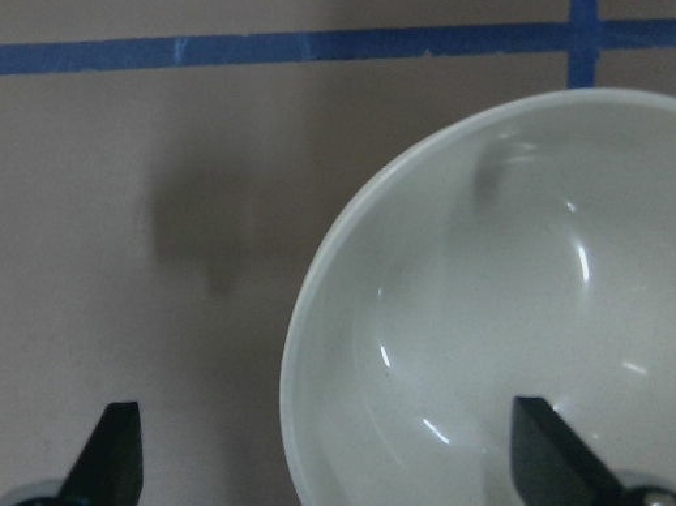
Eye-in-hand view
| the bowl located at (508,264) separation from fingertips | 4 in |
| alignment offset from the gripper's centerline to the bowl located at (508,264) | right: 3 in, up: 1 in |
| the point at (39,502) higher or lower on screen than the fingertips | lower |
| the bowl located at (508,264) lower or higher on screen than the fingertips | higher |
